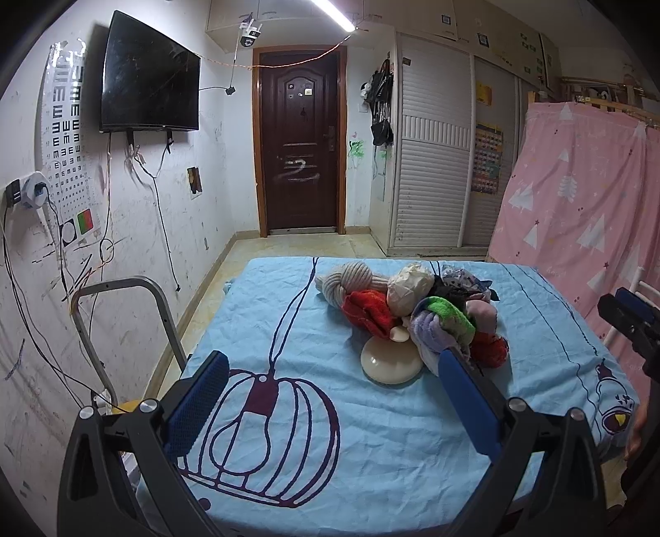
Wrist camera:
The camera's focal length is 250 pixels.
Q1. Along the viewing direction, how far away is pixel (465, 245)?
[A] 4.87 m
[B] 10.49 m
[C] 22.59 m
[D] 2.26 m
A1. D

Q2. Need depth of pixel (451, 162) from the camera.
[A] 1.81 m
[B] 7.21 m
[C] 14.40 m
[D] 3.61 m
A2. A

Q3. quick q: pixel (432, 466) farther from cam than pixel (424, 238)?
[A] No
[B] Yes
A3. A

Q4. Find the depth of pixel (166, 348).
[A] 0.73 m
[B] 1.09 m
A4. B

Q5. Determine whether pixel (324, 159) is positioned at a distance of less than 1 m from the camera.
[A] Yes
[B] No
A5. B

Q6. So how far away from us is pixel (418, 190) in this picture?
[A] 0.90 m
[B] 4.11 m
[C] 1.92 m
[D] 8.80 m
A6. C

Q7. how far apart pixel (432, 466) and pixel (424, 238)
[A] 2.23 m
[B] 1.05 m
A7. A

